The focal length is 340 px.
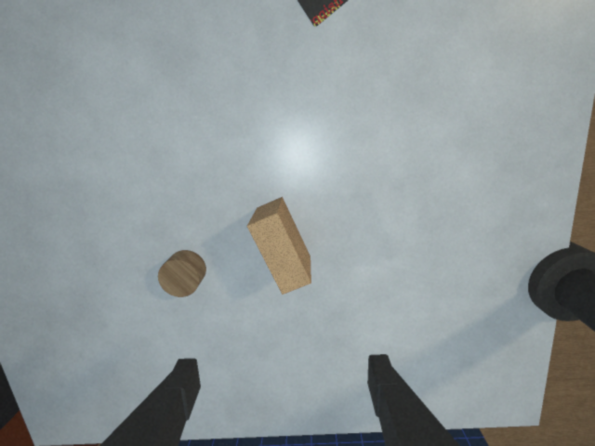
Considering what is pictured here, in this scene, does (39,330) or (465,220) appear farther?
(39,330)

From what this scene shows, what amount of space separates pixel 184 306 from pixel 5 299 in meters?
0.23

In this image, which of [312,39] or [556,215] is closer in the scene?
[312,39]

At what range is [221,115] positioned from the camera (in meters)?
0.36

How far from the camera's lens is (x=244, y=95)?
355 mm

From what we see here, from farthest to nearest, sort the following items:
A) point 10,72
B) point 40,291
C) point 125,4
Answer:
point 40,291 → point 10,72 → point 125,4

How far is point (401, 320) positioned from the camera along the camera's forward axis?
431 mm

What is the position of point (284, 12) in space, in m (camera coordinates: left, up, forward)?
(0.012, 0.208, 0.331)

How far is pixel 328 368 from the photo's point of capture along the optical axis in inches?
17.97

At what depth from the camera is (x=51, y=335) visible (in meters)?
0.45

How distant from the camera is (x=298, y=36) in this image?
0.34 meters

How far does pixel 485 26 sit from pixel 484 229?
0.21m

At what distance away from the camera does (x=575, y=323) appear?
4.204 feet

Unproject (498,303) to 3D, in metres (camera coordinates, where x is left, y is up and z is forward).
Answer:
(-0.252, -0.101, 0.421)

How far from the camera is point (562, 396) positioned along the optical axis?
1383 mm

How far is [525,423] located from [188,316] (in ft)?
1.62

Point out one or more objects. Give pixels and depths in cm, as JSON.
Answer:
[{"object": "cylinder", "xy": [182, 273], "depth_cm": 38.5}, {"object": "box", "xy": [281, 245], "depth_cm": 32.8}]

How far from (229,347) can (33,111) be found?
0.36 meters
